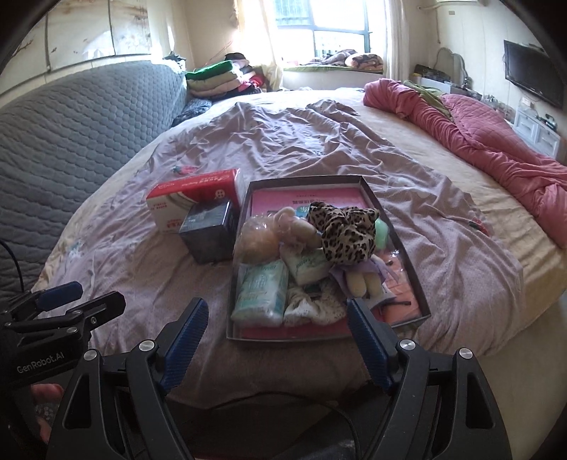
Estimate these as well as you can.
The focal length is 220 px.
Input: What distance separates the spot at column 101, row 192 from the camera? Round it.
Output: Roughly 58 cm
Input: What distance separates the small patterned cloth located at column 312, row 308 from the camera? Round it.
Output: Roughly 21 cm
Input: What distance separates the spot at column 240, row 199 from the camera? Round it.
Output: Roughly 36 cm
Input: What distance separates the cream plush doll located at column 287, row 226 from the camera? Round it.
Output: Roughly 26 cm
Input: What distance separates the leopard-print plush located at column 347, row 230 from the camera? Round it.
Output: Roughly 21 cm
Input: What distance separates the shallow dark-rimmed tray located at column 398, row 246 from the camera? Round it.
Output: Roughly 27 cm
